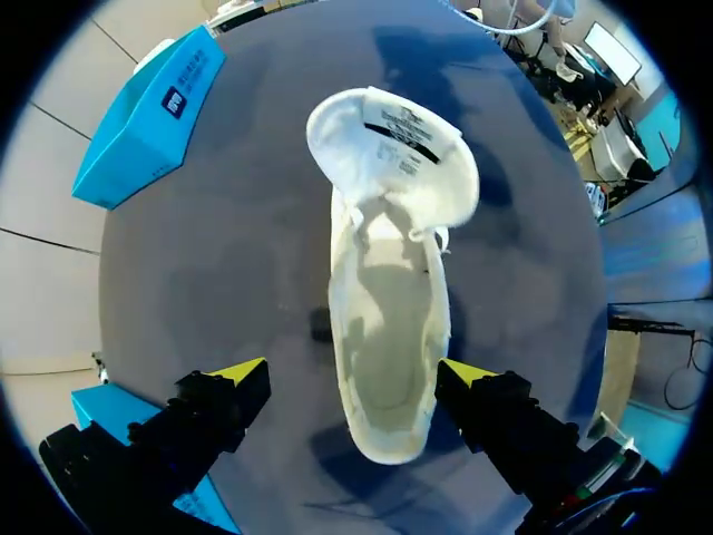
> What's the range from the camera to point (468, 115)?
9.5 inches
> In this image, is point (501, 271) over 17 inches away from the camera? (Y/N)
N
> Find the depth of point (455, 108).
9.6 inches
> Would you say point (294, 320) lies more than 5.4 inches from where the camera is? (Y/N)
Y
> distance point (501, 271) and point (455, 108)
9.0 inches
